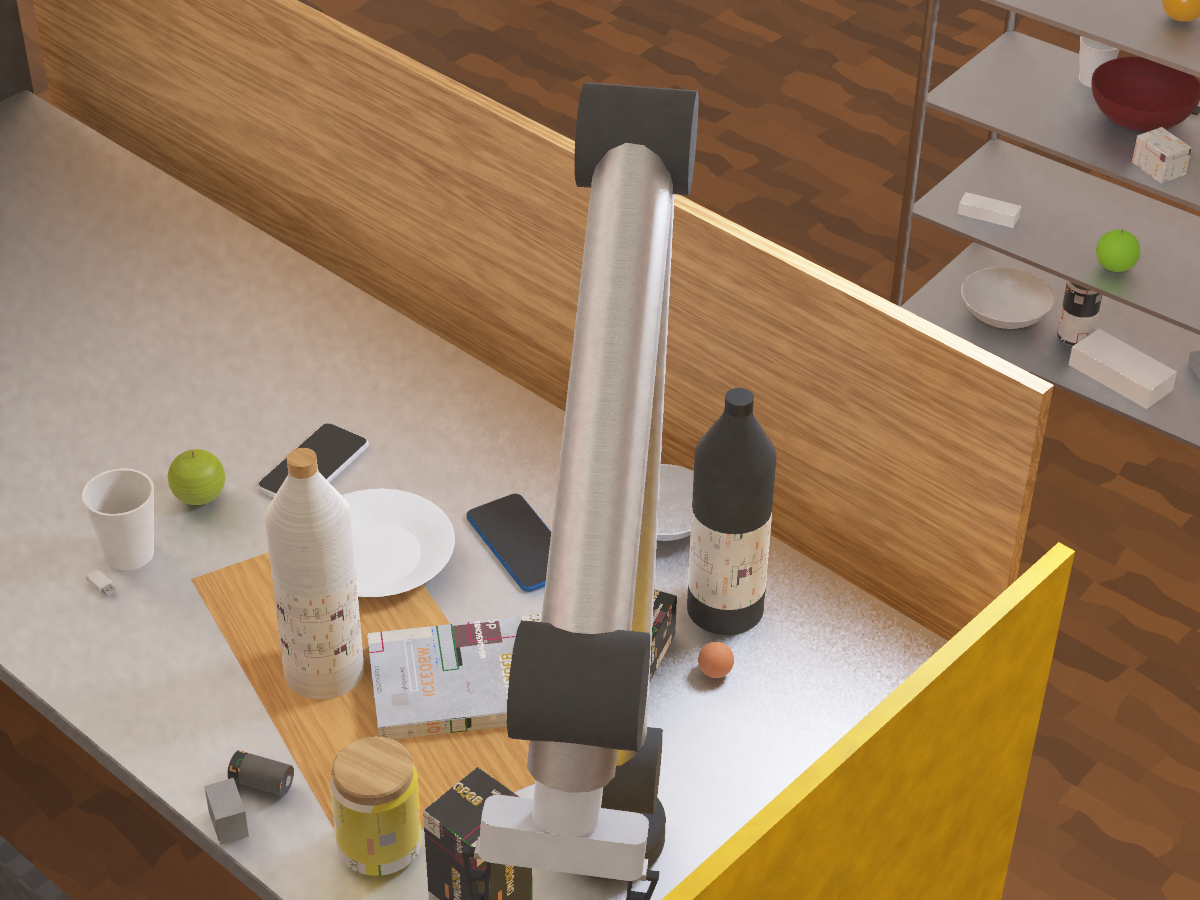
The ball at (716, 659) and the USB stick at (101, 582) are 0.71 meters apart.
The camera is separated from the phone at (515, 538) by 2.53 meters.
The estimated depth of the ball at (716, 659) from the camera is 2.34 meters.
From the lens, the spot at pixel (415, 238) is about 2.85 meters away.
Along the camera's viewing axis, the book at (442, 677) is 2.33 meters out.
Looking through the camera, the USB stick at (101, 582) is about 2.46 meters away.
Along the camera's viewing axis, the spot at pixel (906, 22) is 4.94 meters out.
